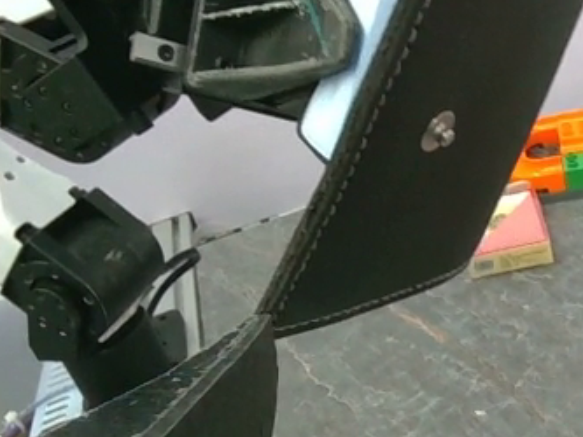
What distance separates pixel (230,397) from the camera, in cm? 11.6 centimeters
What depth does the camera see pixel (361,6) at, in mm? 217 millimeters
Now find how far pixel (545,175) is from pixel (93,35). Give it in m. 0.398 meters
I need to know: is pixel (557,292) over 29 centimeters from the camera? yep
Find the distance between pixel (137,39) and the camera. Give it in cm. 28.0 centimeters
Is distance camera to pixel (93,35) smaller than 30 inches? yep
